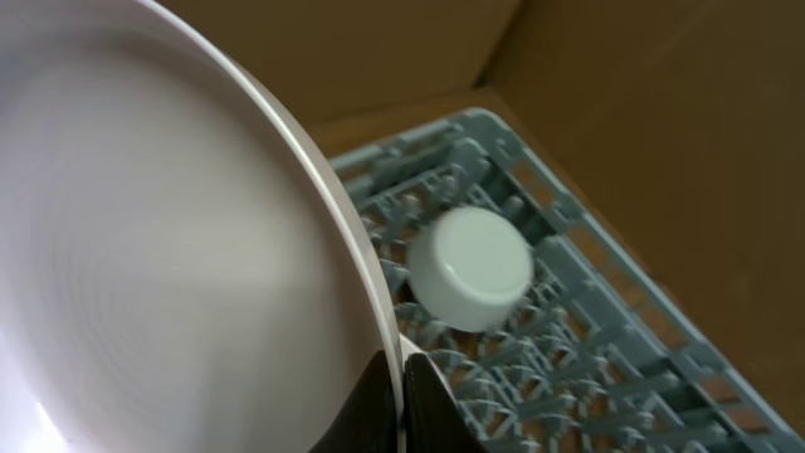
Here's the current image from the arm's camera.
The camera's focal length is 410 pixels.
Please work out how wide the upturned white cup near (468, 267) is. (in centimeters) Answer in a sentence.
To grasp the upturned white cup near (468, 267), the gripper must open about 11.4 cm.
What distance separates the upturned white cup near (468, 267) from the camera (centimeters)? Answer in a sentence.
In this image, the depth of the upturned white cup near (468, 267) is roughly 34.4 cm.
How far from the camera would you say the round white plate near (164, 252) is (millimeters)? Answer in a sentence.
From the lens, the round white plate near (164, 252) is about 122 mm away.
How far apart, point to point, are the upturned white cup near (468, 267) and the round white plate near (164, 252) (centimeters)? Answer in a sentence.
The estimated distance from the round white plate near (164, 252) to the upturned white cup near (468, 267) is 25.9 cm.
